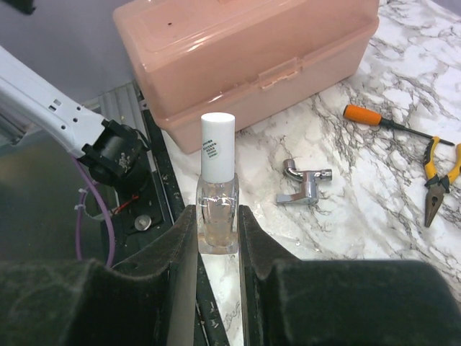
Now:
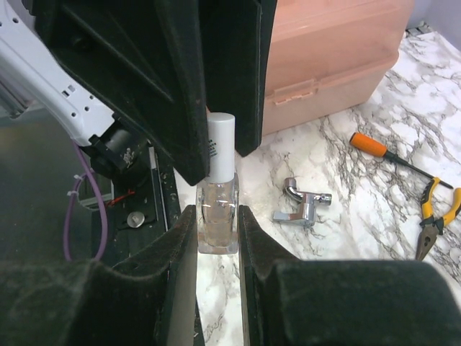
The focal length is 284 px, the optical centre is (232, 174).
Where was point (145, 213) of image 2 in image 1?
[151, 215]
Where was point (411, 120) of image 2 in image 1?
[403, 84]
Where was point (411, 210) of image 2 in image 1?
[415, 173]
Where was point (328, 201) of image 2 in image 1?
[329, 176]
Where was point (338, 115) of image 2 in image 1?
[328, 91]
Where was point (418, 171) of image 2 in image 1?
[417, 134]
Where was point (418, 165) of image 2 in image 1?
[416, 127]
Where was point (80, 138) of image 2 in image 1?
[74, 150]
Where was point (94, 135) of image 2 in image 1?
[86, 144]
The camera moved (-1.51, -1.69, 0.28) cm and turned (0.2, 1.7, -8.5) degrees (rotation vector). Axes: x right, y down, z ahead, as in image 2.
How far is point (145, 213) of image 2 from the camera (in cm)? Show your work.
Same point in image 1: (151, 215)
Lens distortion: small
Corrected for the turn = (151, 215) rotated by (-0.2, -1.7, 8.5) degrees = (136, 203)
Shift in y = 203 - 213 = -10 px
Pixels from centre = 203 - 174 = 29 px
Depth = (focal length * move down - pixels from centre * move ahead) / shift = (284 * (-1.69) - 29 * 0.28) / (-10) = (-479.96 - 8.12) / (-10) = -488.08 / (-10) = 48.8 cm
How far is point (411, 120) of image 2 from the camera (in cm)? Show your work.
Same point in image 1: (403, 84)
Lens distortion: small
Corrected for the turn = (403, 84) rotated by (-0.2, -1.7, 8.5) degrees = (403, 112)
Shift in x = 403 - 411 = -8 px, too small to triangulate
Estimated depth ≈ 56.2 cm
